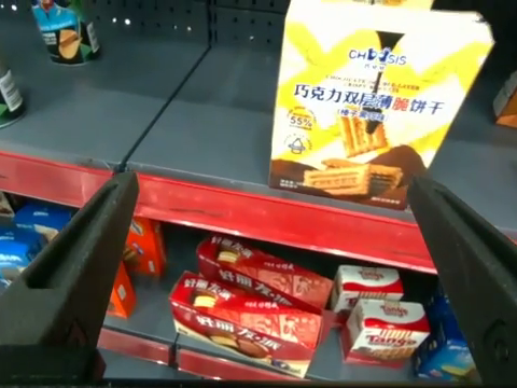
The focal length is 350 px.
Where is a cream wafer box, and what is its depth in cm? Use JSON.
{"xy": [376, 97], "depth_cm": 21.7}
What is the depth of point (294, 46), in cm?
20.4
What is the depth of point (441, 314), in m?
0.526
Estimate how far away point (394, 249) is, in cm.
28.2
